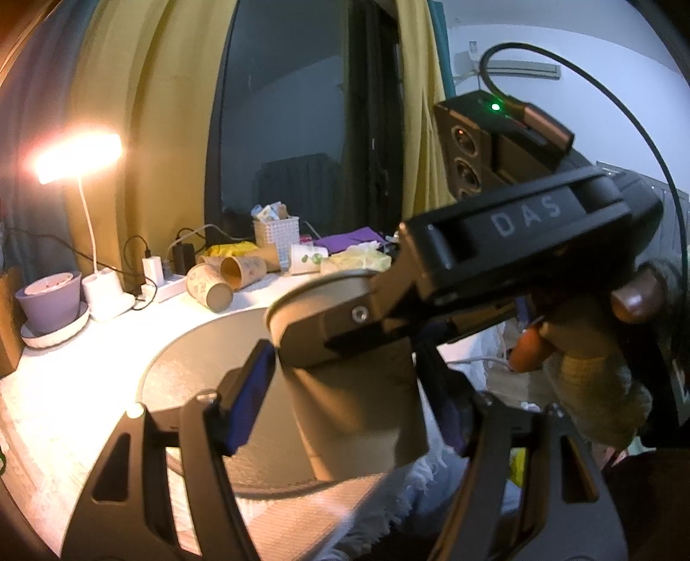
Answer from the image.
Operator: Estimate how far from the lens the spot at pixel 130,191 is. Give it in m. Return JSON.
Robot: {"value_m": 0.401}
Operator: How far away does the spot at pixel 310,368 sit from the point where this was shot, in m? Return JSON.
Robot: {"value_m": 0.095}
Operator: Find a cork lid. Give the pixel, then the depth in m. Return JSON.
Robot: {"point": null, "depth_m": null}
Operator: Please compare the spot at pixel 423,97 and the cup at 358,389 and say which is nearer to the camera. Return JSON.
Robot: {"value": "cup at 358,389"}
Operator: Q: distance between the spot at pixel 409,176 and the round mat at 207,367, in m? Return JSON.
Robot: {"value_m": 1.205}
